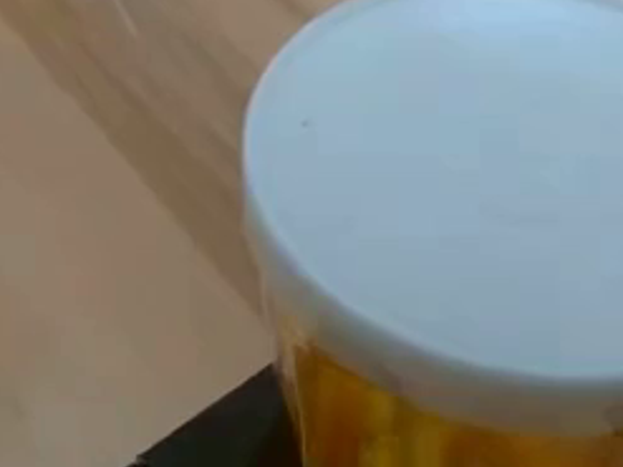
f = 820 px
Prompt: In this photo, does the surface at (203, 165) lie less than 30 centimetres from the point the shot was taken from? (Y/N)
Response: Y

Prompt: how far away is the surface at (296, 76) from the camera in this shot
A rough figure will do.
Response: 7 centimetres

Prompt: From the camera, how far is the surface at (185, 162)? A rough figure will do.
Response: 16 centimetres

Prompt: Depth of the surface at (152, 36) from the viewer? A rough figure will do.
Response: 18 centimetres

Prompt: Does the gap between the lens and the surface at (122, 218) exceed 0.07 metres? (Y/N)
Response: Y

